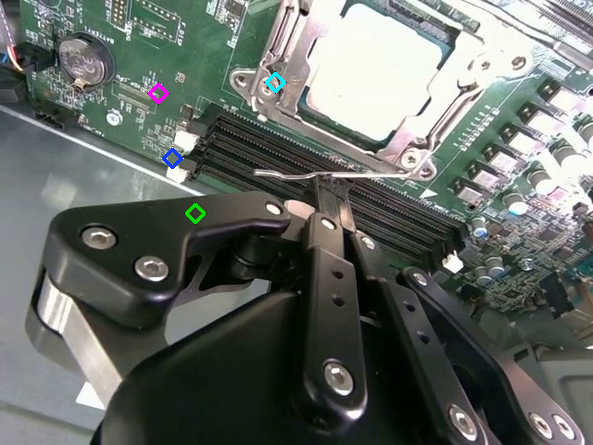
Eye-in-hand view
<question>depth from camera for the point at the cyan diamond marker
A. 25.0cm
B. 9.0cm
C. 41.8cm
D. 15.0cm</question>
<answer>D. 15.0cm</answer>
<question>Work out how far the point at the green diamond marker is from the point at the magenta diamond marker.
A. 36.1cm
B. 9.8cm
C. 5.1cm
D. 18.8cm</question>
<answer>B. 9.8cm</answer>
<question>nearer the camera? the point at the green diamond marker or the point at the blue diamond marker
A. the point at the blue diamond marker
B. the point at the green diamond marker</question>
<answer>B. the point at the green diamond marker</answer>
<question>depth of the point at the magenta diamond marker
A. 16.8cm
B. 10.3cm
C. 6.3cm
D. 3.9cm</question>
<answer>A. 16.8cm</answer>
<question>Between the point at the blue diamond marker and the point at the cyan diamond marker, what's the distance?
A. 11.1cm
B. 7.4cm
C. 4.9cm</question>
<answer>B. 7.4cm</answer>
